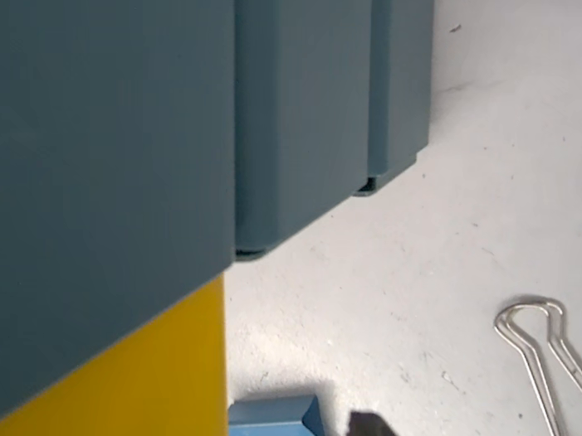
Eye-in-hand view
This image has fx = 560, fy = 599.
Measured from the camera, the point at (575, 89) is 21.6 cm away.
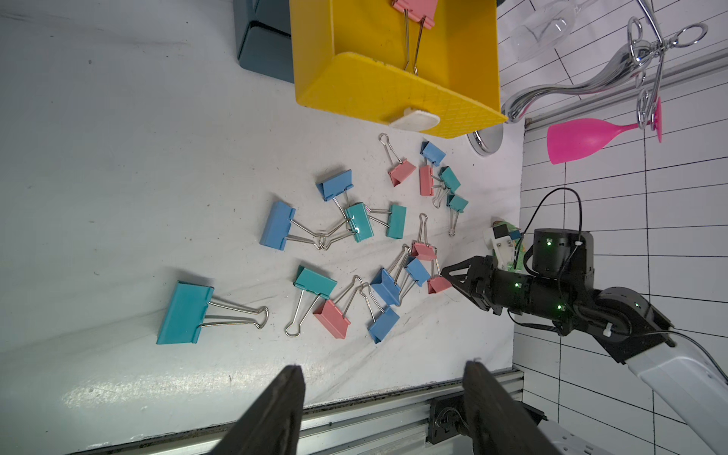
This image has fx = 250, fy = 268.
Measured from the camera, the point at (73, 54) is 21.5 cm away.
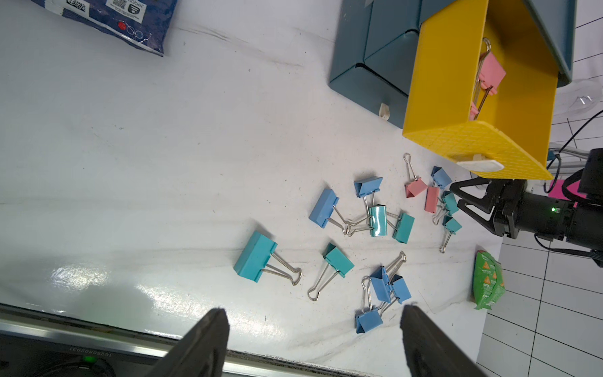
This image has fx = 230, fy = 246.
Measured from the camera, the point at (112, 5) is 20.5 cm away.
